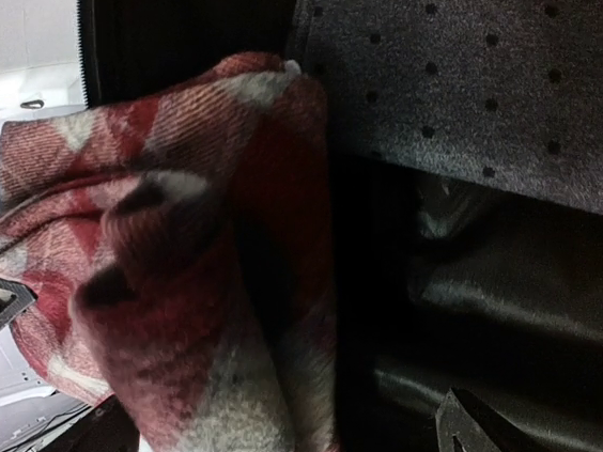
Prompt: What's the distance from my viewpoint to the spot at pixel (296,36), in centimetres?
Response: 12.9 centimeters

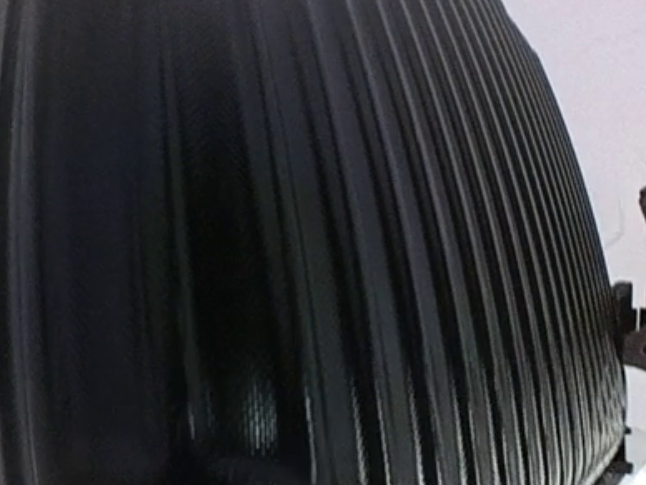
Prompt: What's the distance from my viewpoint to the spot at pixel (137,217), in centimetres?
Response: 9.7 centimeters

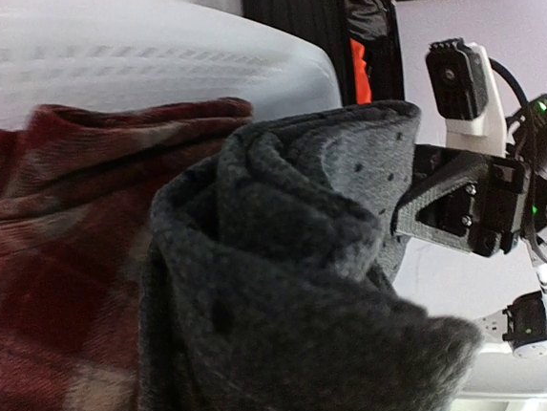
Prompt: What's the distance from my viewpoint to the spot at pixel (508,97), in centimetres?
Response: 52.3 centimeters

